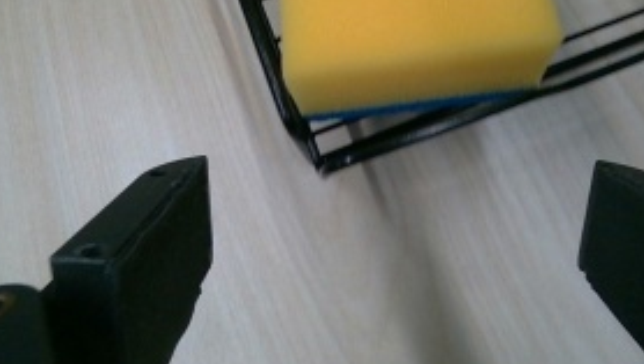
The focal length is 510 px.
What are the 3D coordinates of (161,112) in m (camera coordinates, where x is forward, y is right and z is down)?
(0.202, -0.064, -0.028)

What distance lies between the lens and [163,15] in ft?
0.699

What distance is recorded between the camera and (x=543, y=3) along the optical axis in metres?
0.118

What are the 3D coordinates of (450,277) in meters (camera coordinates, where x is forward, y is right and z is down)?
(0.171, 0.044, 0.032)

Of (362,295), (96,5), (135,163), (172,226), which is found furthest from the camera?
(96,5)

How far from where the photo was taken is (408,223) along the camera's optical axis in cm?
17.7

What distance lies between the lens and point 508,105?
18.0 cm

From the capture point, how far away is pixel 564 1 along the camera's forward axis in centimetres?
18.8

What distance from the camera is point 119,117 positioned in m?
0.204

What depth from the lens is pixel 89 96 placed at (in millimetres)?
209

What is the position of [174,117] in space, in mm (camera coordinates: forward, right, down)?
(201, -58, -26)

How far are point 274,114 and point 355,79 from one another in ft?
0.241

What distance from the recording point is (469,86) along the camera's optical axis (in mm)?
133

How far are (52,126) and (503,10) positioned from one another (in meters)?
0.179

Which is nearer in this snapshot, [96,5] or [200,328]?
[200,328]

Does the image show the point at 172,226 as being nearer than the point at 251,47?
Yes

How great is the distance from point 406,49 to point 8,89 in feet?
0.589

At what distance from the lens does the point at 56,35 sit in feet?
0.716

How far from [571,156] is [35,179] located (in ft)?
0.664

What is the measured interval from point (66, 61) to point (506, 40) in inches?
7.15

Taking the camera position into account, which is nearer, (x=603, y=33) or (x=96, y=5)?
(x=603, y=33)

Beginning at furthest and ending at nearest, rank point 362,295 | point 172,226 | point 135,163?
point 135,163
point 362,295
point 172,226

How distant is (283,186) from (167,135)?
0.051 m
